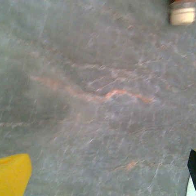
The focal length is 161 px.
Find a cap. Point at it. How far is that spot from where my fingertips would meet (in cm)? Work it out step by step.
Where the fingertips would meet: at (109, 157), depth: about 9.4 cm
Cap: at (182, 14), depth: about 22.9 cm
Forward = object depth - fingertip depth = 22.9 - 9.4 = 13.5 cm
Right of the fingertips: about 10.8 cm
Down from the fingertips: about -15.6 cm
Total distance = sqrt(forward^2 + right^2 + down^2) = sqrt(13.5^2 + 10.8^2 + (-15.6)^2) = 23.3 cm
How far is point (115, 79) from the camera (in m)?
0.212
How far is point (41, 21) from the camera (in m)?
0.162
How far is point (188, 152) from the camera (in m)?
0.310
